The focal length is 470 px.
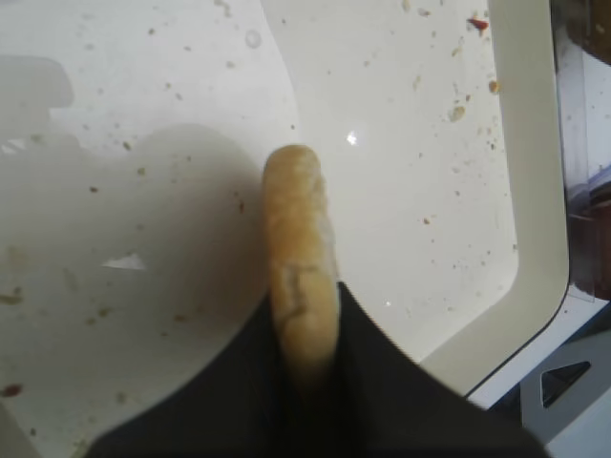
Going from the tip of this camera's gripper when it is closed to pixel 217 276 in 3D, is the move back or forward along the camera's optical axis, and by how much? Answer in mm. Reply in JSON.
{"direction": "forward", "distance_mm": 50}

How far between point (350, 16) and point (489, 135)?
97 mm

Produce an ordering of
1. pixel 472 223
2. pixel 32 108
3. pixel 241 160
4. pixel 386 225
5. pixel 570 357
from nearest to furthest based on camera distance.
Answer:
pixel 32 108, pixel 241 160, pixel 386 225, pixel 472 223, pixel 570 357

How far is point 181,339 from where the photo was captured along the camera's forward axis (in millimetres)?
169

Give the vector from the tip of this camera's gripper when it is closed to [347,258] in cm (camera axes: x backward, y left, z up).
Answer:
(-7.9, -1.6, 0.6)

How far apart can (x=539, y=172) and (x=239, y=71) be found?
16.0cm

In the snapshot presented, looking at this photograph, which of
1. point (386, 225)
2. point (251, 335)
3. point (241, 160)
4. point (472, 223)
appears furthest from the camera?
point (472, 223)

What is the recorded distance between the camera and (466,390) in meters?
0.226

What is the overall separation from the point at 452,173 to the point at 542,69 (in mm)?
59

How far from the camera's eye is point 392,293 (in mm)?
218

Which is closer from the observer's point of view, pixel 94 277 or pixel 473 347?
pixel 94 277

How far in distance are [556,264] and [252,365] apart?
224 mm

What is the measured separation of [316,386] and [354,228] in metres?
0.112

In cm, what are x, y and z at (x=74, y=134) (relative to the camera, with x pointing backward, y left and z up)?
(-13.9, 6.8, 2.1)

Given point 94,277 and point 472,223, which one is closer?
point 94,277

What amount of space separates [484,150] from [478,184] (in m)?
0.017

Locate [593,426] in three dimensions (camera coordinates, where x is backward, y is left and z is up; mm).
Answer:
(-408, -249, -191)

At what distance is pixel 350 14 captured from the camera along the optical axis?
6.96 inches

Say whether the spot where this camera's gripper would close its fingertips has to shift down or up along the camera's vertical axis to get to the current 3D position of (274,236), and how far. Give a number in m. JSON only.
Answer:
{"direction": "up", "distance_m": 0.022}

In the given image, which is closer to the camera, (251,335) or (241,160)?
(251,335)

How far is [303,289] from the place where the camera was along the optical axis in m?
0.087

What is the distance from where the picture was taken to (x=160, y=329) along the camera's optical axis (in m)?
0.164

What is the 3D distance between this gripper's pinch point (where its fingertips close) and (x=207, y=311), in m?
0.064

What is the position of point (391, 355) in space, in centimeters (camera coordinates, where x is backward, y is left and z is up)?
(-8.1, -1.5, -2.6)

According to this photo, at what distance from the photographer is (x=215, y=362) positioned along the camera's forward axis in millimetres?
80

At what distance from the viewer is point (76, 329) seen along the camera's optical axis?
0.492ft

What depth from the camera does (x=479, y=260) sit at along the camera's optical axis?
0.246 meters
